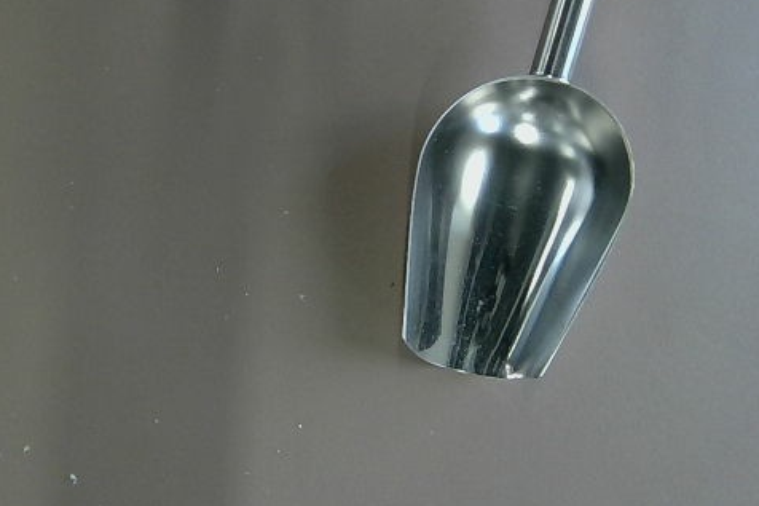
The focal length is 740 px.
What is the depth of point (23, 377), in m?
0.361
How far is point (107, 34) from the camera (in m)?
0.365
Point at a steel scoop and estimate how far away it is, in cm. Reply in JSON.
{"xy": [523, 169], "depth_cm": 34.7}
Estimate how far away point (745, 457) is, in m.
0.372
